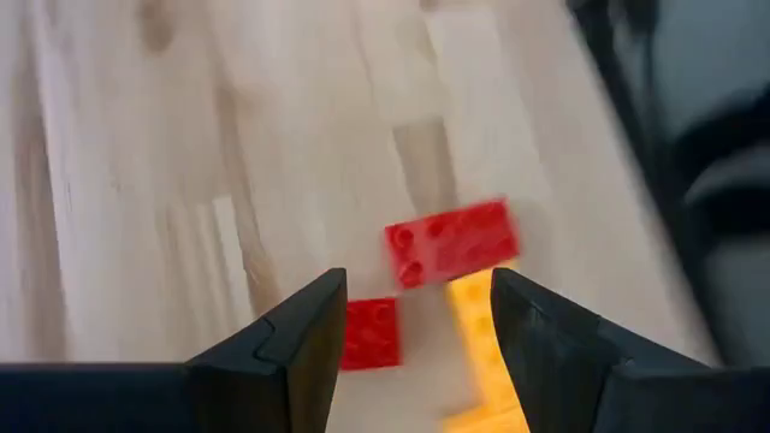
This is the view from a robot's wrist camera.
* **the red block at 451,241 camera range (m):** 0.19
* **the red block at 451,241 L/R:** right
